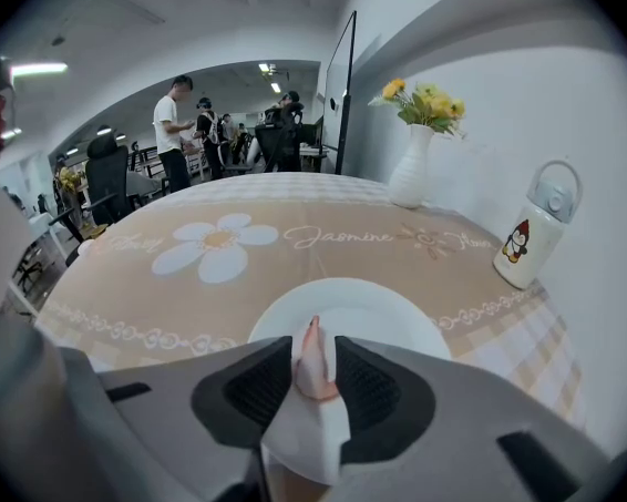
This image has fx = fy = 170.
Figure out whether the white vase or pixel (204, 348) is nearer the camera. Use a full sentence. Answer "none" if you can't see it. Between pixel (204, 348) and the white vase, the one that comes first in depth is pixel (204, 348).
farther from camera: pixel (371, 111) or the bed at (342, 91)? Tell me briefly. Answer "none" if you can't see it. none
